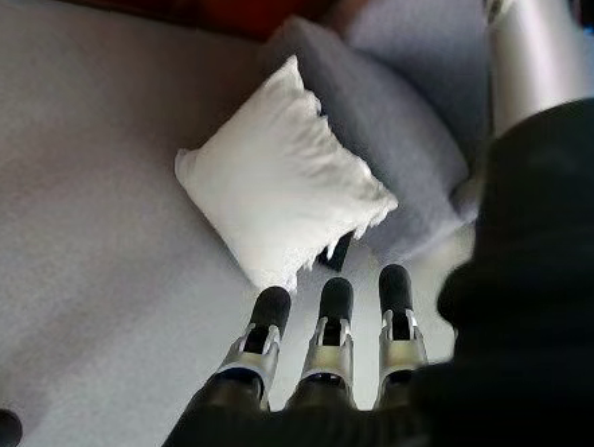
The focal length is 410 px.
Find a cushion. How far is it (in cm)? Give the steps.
Position in the image: (274, 182)
Endpoints: (234, 115), (329, 247)
Apparent span = √((329 − 234)² + (247 − 115)²) = 163 px
Actual span ≈ 34.4 cm
Depth = focal length × actual span / apparent span = 410 × 34.4 / 163 = 86.5 cm
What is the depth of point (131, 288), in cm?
74.1
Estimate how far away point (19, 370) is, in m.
0.571
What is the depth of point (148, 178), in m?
0.893
